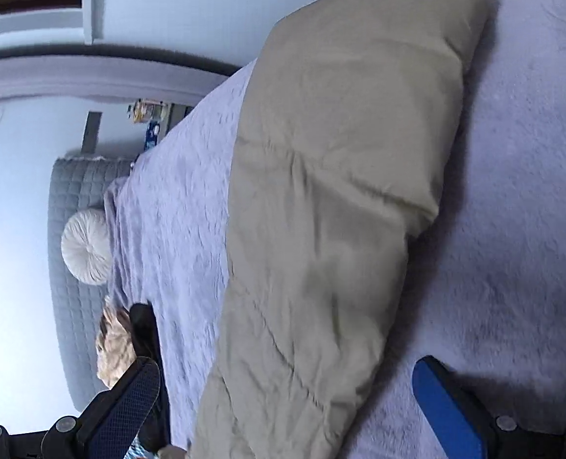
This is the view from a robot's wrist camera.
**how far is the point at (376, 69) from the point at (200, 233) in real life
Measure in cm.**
about 24.2 centimetres

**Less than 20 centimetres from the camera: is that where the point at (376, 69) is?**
yes

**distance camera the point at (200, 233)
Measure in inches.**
about 12.0 inches

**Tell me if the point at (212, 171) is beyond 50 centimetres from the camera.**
no

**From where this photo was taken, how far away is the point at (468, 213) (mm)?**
about 84 millimetres

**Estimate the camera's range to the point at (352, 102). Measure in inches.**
about 4.6 inches

